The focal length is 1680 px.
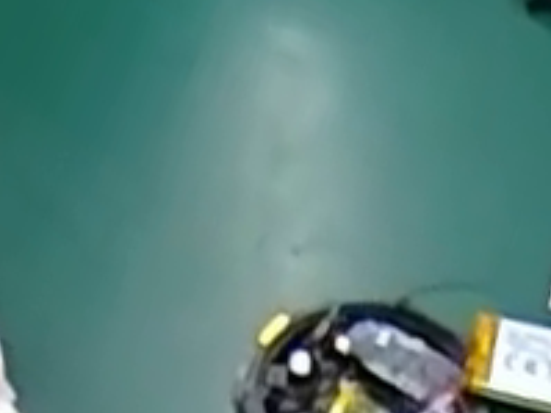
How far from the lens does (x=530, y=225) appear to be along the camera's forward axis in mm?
610

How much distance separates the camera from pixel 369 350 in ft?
1.185

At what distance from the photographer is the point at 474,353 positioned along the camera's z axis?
36.4 centimetres

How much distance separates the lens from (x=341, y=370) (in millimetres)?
362

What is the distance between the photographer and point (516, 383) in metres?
0.350
